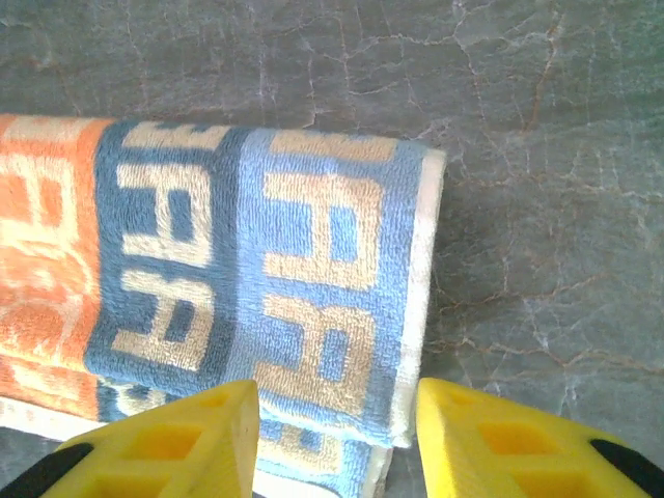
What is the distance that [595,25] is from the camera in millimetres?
133

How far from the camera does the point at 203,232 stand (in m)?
0.143

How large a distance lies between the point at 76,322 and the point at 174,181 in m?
0.077

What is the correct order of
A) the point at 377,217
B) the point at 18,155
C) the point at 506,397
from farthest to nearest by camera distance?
the point at 18,155 → the point at 506,397 → the point at 377,217

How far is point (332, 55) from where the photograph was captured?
15.7cm

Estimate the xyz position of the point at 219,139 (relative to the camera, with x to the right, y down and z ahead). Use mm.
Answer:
(-41, -37, 143)

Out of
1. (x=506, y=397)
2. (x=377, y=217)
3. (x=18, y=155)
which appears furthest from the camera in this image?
(x=18, y=155)

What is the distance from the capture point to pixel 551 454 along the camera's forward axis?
61 millimetres

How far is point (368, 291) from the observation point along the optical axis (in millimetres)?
127

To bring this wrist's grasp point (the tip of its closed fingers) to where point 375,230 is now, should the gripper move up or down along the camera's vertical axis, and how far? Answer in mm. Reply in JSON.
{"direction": "up", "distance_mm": 40}

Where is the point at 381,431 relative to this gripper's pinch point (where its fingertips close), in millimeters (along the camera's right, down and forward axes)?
(14, 23, 34)

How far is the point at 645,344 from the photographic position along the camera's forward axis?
13.1cm

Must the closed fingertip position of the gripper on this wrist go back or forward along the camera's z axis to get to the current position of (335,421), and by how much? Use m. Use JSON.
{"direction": "forward", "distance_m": 0.039}

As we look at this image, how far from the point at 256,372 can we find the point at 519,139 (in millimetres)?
123

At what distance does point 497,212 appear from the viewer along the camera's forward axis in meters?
0.142

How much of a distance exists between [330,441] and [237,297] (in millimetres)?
61

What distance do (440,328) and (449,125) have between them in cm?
7.4

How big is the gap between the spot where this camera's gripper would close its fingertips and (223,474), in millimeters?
33

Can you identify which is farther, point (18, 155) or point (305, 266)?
point (18, 155)

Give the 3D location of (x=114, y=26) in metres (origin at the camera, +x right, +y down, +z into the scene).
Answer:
(-0.101, -0.100, 0.184)

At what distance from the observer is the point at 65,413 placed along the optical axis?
0.182 metres

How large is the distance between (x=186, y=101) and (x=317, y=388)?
0.429 feet

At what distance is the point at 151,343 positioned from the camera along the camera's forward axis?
0.505ft

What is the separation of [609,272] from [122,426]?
14.4cm

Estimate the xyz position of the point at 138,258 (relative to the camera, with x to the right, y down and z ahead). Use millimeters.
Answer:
(-76, 5, 155)

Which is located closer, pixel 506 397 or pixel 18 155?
pixel 506 397

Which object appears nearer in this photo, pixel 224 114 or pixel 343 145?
pixel 343 145
